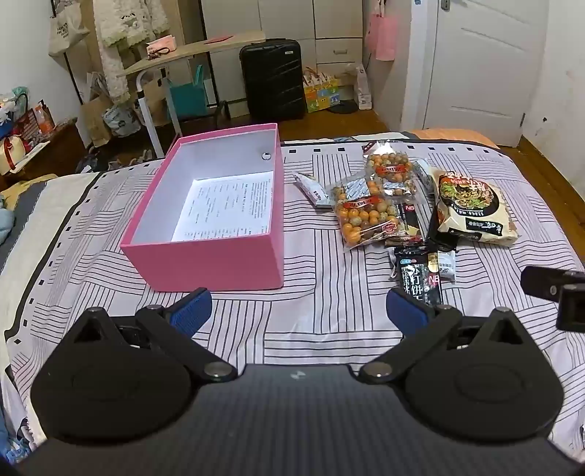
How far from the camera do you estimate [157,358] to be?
0.059m

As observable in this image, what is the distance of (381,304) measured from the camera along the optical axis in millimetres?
330

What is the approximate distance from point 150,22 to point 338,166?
152.6cm

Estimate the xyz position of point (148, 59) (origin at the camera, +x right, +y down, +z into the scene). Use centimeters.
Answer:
(-62.3, -70.9, 87.4)

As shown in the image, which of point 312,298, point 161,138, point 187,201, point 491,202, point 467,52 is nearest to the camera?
point 312,298

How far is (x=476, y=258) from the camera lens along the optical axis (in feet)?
1.185

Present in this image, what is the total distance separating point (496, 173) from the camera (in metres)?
0.496

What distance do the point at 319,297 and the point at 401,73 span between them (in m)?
1.376

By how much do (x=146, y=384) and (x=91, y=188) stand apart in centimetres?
79.8

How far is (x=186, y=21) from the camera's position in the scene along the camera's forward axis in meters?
1.304

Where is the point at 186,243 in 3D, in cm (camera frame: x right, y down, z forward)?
(-12.4, 1.8, 29.4)

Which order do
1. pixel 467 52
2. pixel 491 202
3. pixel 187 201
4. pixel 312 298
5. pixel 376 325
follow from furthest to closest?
1. pixel 467 52
2. pixel 187 201
3. pixel 491 202
4. pixel 312 298
5. pixel 376 325

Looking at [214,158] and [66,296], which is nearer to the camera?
[66,296]

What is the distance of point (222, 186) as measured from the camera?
54.3 centimetres

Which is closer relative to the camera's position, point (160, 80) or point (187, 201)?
point (187, 201)

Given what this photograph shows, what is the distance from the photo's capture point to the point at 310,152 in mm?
603

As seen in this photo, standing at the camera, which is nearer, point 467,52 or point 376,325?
point 376,325

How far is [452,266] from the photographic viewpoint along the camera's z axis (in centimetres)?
33.2

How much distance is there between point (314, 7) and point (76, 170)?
1.672 m

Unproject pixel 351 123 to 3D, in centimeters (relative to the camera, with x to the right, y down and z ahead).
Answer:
(36.0, -66.1, 164.0)

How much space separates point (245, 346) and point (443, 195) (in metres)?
0.369

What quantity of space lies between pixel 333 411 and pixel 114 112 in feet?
6.112

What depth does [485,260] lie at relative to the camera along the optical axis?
35.4 cm
